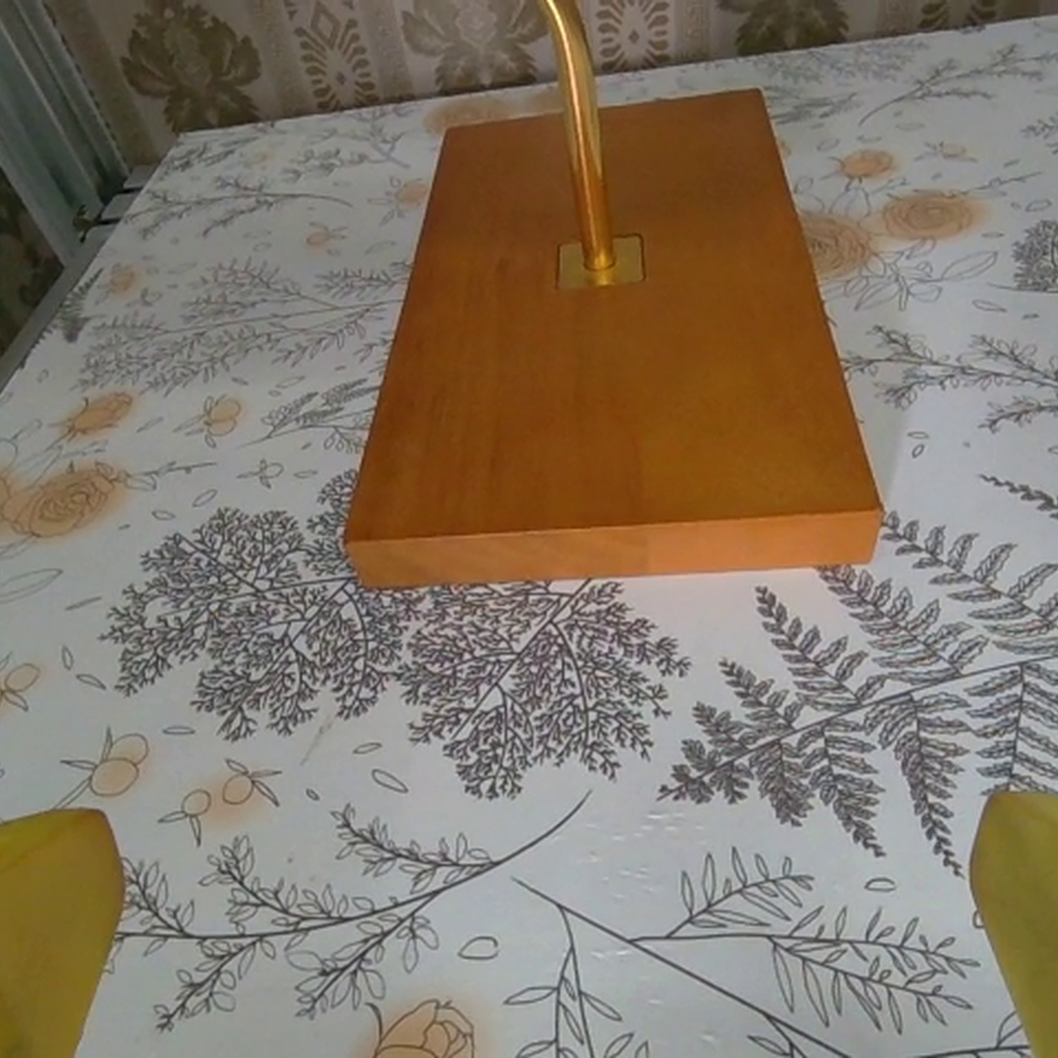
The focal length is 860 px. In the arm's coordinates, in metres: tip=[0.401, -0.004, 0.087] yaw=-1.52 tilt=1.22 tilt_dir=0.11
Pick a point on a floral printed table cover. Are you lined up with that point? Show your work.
Floral printed table cover: at (635, 816)
Going straight down, the gripper lands at: (603, 1018)
Offset right in the image ≈ 0.008 m
Offset up in the image ≈ 0.034 m
Image right, in the arm's axes = (cos(yaw), sin(yaw)) = (cos(-1.52), sin(-1.52)) = (0.051, -0.999)
Image up, in the arm's axes = (-sin(yaw), cos(yaw)) = (0.999, 0.051)
Move = offset right · image right + offset up · image up = 0.008 · (0.051, -0.999) + 0.034 · (0.999, 0.051) = (0.034, -0.006) m
New position = tip + move = (0.401, -0.004) + (0.034, -0.006) = (0.435, -0.010) m
Length of the move = √(0.034² + (-0.006)²) = 0.035 m
Lined up (within 0.02 m)? 0.035 ≥ 0.02, so no
